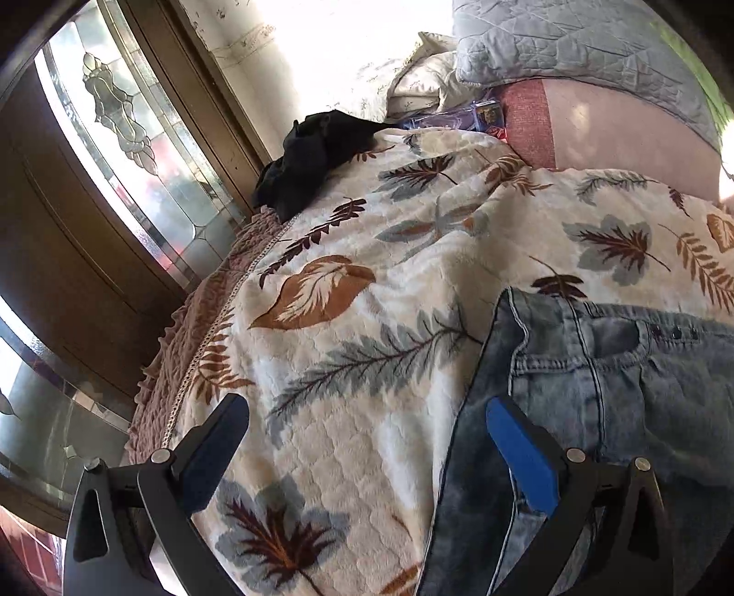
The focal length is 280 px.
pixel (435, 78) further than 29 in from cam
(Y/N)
N
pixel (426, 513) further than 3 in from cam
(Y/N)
Y
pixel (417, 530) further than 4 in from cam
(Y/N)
Y
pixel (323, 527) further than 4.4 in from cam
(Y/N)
Y
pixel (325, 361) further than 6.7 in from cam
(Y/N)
Y
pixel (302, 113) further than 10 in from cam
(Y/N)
Y
